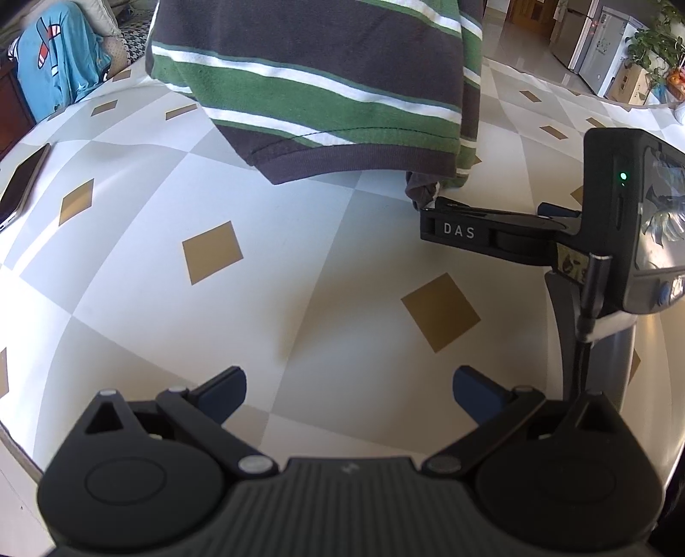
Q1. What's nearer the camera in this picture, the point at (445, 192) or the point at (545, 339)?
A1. point at (545, 339)

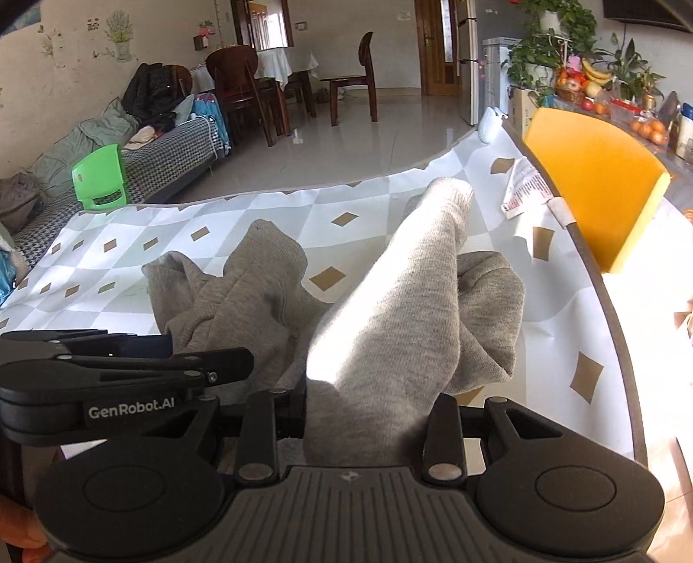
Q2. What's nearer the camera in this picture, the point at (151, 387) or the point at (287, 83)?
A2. point at (151, 387)

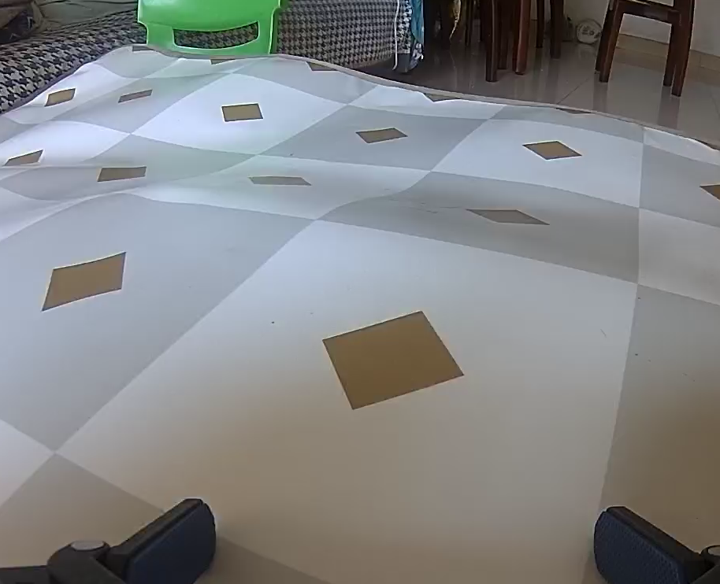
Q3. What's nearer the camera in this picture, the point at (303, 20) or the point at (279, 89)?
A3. point at (279, 89)

